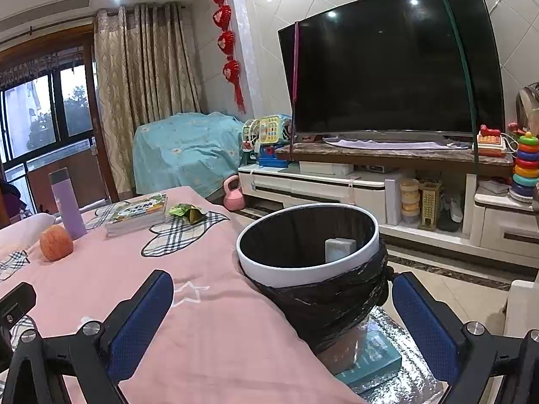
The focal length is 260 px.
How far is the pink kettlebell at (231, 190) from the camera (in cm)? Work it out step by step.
Real size ≈ 24.7 cm
Edges: (228, 178), (236, 210)
Size in pixels = √((236 - 228)² + (210 - 178)²) = 33 px
Depth = focal length × real size / size in pixels = 260 × 24.7 / 33 = 194.6 cm
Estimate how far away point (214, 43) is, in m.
2.239
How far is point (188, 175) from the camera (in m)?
1.761
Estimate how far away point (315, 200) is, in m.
1.417
